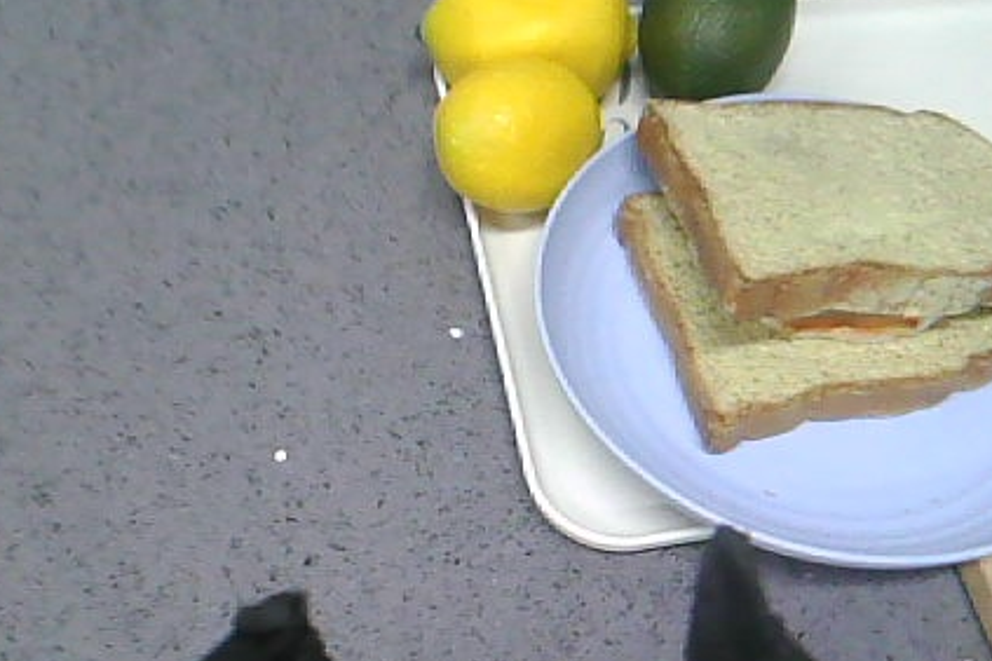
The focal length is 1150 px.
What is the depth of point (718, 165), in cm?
42.0
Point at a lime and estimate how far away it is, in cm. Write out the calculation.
Position in the image: (718, 8)
Opposite edges: (644, 2), (793, 21)
Apparent size = √((793 − 644)² + (21 − 2)²) = 150 px
True size ≈ 6.3 cm
Depth = focal length × true size / apparent size = 1150 × 6.3 / 150 = 48.3 cm
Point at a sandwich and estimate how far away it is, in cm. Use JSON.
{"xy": [836, 355], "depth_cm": 41.8}
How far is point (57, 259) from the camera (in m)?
0.457
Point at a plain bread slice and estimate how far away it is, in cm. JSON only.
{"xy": [847, 205], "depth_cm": 41.0}
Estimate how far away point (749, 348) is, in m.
0.418
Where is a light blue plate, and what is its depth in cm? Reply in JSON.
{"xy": [882, 486], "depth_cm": 41.7}
